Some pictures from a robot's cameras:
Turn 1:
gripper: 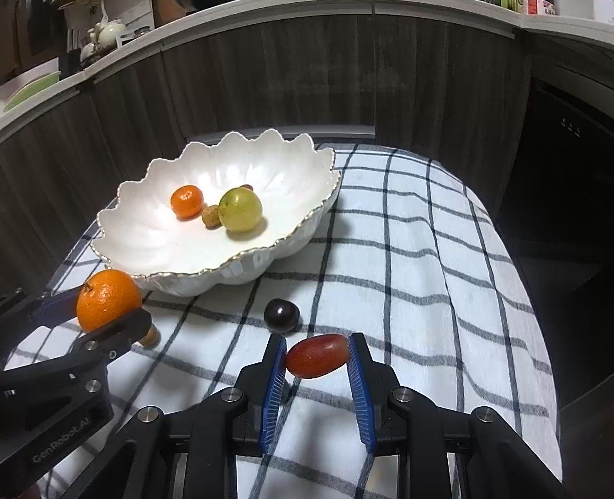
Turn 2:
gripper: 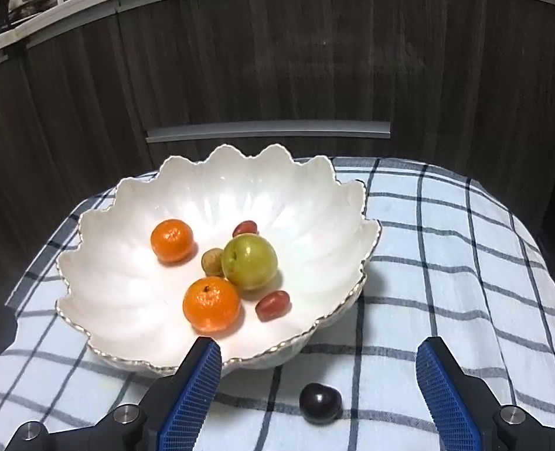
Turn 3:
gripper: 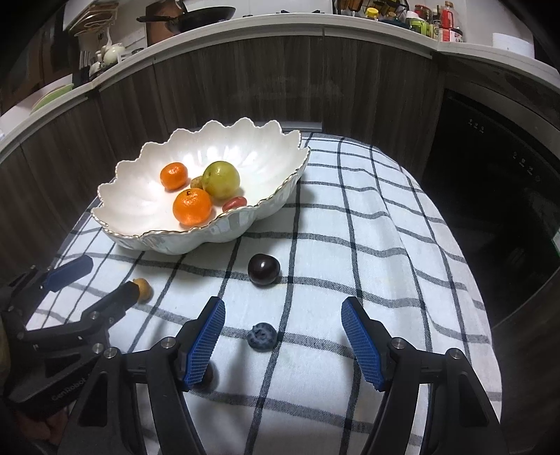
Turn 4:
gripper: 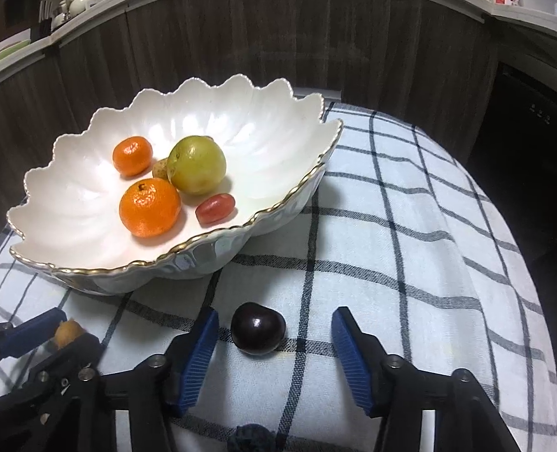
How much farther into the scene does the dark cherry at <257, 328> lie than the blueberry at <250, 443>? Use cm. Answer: 3.6 centimetres.
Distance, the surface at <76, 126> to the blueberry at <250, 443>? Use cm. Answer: 113.2 centimetres.
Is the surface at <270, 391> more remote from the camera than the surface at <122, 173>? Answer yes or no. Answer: No.
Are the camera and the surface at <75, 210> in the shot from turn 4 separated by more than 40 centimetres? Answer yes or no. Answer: No.
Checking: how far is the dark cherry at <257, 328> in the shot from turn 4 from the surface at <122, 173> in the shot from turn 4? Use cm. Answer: 21.3 centimetres.
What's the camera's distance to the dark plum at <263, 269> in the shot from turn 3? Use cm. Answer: 17.9 centimetres.
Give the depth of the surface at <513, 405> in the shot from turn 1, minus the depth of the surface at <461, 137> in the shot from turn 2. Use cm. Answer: -55.7 centimetres.
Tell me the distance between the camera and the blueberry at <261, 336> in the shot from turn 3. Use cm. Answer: 14.3 centimetres.
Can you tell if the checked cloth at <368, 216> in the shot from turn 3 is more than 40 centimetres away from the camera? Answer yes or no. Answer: No.
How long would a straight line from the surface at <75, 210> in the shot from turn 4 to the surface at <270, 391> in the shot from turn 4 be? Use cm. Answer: 23.0 centimetres.
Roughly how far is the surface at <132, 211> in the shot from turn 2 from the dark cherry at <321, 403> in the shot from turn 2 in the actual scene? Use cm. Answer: 28.1 centimetres.
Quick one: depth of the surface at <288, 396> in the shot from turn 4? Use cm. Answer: 10.5 centimetres.
